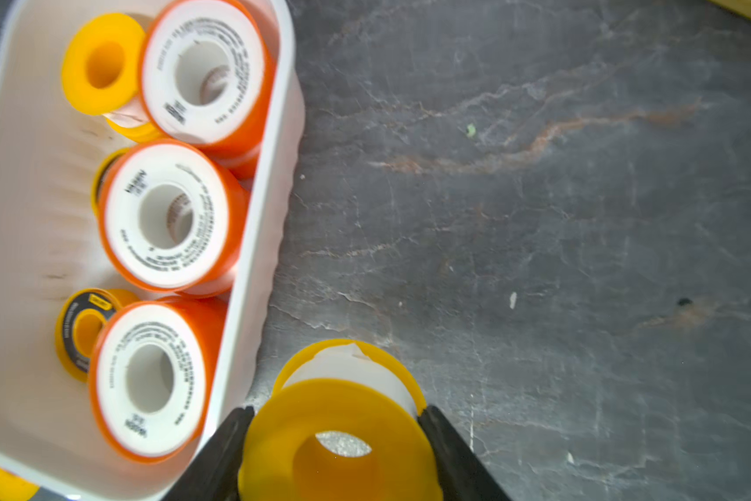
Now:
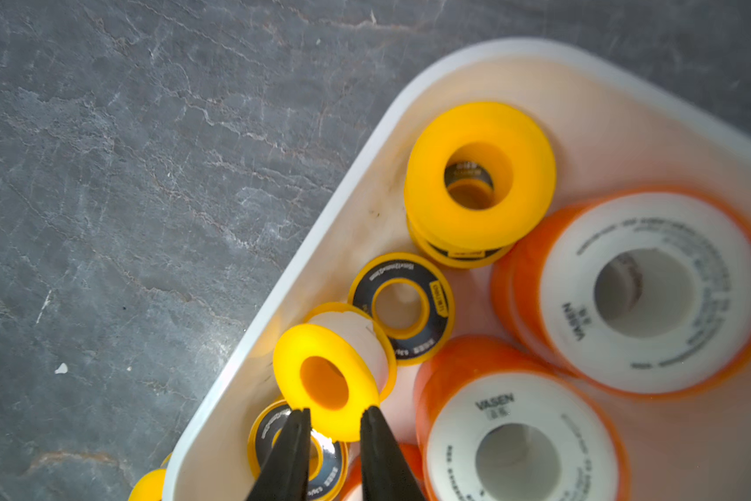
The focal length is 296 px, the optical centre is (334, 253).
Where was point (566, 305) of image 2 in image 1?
[165, 105]
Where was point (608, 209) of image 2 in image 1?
[161, 32]
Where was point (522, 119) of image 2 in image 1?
[120, 13]
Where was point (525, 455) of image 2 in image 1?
[180, 213]
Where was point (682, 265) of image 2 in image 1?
[212, 43]
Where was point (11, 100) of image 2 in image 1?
out of view
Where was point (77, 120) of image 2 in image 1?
out of view
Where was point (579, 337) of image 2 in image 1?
[182, 122]
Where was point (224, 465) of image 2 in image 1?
[17, 352]
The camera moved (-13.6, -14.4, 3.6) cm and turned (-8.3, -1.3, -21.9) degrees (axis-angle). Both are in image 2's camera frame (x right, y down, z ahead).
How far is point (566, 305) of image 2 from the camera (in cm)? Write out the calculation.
Same point in image 1: (165, 105)
Lens distortion: small, but non-square pixels can throw off triangulation
Depth ~ 11.1 cm
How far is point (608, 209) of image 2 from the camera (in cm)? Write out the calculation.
Same point in image 1: (161, 32)
Lens distortion: small, but non-square pixels can throw off triangulation
Depth ~ 10.6 cm
